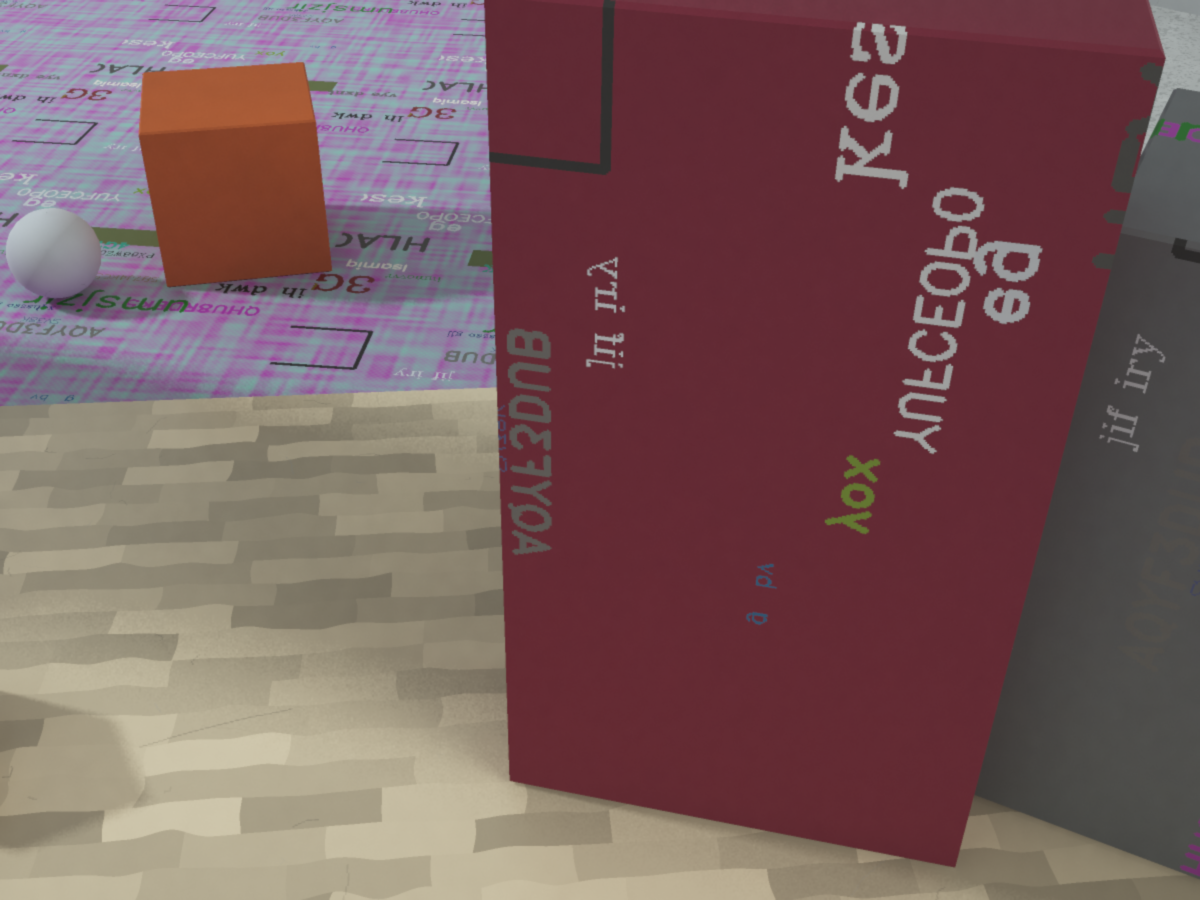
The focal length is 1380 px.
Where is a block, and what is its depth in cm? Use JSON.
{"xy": [234, 173], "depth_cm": 44.3}
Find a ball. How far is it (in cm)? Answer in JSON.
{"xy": [53, 253], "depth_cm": 43.5}
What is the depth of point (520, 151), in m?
0.205
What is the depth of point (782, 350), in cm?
21.4
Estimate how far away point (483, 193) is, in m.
0.525
